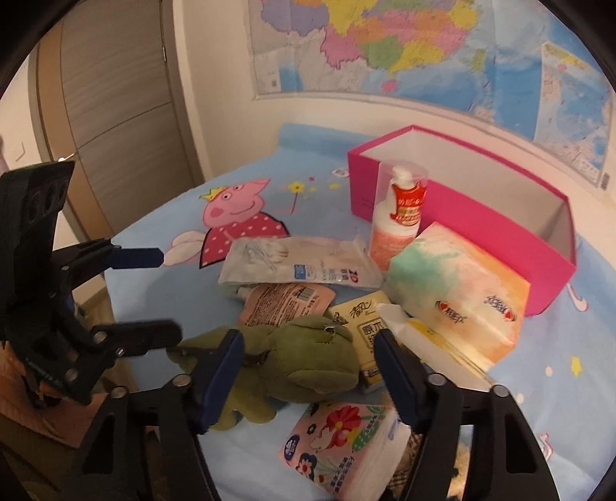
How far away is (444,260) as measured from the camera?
0.564 ft

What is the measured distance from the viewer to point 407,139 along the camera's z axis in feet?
1.05

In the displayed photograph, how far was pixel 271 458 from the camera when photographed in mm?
130

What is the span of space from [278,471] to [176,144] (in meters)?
1.50

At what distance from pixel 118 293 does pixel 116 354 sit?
0.24 m

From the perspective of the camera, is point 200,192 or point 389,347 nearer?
point 389,347

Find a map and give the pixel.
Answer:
[443,46]

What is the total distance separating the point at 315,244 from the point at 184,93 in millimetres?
1383

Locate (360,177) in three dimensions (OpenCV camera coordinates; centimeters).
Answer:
(6.2, -11.4, 26.9)

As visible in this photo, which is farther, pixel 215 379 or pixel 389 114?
pixel 389 114

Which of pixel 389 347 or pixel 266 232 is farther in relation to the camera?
pixel 266 232

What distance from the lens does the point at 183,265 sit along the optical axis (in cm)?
27.5

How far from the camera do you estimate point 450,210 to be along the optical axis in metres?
0.20

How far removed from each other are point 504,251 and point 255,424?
26.1 cm

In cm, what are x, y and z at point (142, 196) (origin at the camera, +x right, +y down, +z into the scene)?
(-98.4, -43.8, 108.8)

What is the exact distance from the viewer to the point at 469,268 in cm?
16.3

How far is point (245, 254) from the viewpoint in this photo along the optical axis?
234 mm

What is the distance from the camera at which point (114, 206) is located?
0.99 m
